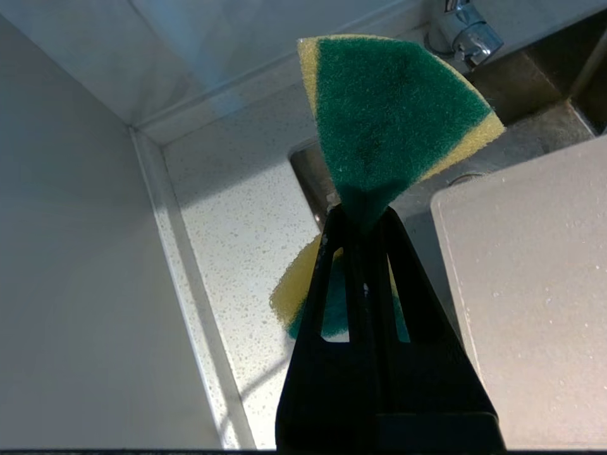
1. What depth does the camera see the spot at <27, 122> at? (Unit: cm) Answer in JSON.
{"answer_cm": 36.3}
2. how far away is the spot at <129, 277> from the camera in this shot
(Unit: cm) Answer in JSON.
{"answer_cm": 40.2}
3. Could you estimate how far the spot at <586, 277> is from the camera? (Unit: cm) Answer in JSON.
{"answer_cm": 31.9}
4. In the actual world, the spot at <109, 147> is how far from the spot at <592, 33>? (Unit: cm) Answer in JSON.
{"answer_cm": 68.4}
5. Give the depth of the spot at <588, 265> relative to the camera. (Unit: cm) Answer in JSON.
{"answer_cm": 32.1}
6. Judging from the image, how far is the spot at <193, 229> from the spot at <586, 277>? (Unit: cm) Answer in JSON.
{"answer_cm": 44.1}
